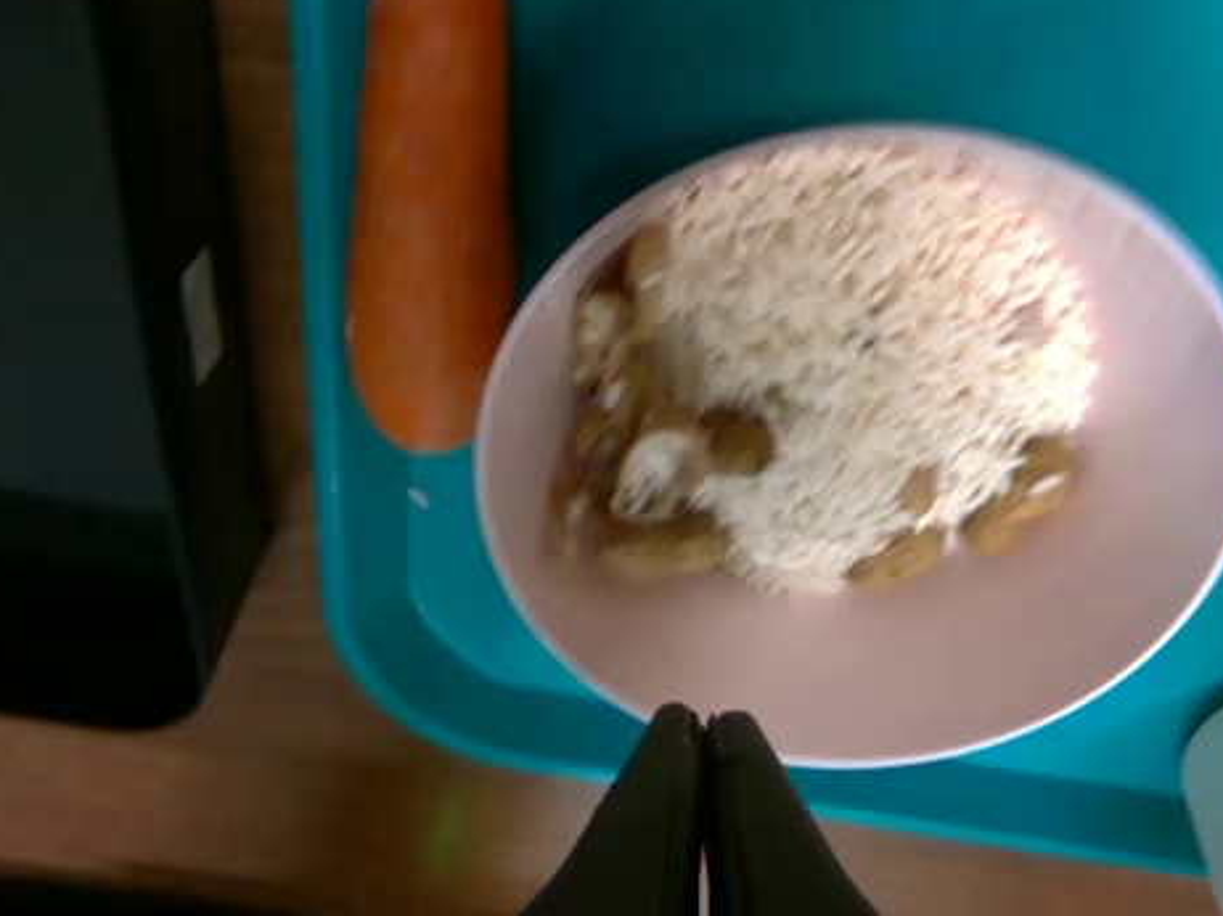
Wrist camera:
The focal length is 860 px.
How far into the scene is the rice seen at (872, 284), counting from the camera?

0.143 m

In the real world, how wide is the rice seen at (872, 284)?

0.070 m

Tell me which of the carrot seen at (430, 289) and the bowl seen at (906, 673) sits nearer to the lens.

The carrot

